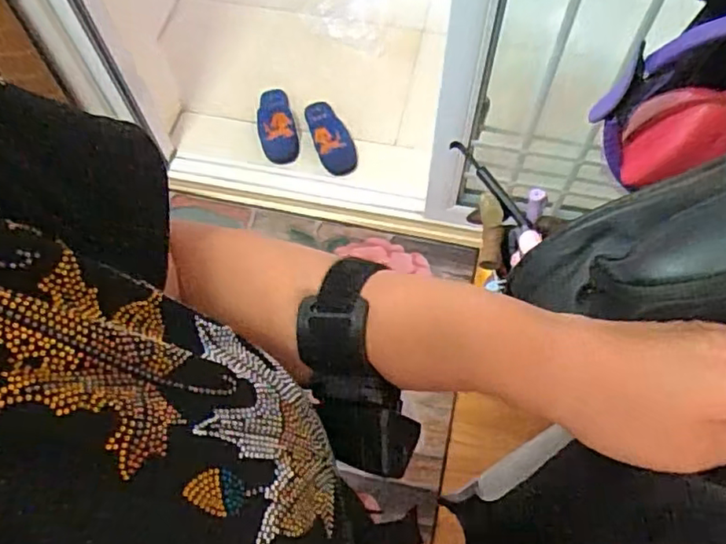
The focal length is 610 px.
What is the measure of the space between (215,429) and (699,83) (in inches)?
31.28

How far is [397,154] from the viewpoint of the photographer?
65.42 inches

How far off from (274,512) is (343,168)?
147.2cm

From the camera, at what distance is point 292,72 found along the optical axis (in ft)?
6.267

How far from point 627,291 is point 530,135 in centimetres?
110.7

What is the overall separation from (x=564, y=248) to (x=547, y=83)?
3.274 feet

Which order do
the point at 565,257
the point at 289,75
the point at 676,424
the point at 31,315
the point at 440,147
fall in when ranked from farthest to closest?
the point at 289,75, the point at 440,147, the point at 565,257, the point at 676,424, the point at 31,315

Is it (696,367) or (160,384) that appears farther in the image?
(696,367)

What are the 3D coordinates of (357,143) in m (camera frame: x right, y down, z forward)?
(-0.014, -0.358, 1.684)

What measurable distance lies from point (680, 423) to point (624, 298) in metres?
0.060

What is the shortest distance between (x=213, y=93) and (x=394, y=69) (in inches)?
22.55

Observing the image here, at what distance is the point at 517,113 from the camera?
4.460 feet

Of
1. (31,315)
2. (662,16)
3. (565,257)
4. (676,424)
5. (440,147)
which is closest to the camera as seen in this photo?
(31,315)

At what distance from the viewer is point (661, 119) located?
0.828m

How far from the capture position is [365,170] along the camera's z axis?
5.430ft

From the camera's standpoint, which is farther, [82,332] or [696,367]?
[696,367]

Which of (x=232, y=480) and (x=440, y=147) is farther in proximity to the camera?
(x=440, y=147)

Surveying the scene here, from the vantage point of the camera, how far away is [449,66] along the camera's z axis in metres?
1.316

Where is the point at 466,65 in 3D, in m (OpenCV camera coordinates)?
(0.222, -0.441, 1.286)

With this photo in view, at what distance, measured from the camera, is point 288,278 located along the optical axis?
30.4cm

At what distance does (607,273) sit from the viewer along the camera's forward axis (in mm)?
274

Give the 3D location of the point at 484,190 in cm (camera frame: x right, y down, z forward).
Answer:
(29.1, -19.4, 143.4)

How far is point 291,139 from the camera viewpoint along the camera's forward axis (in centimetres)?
164.8
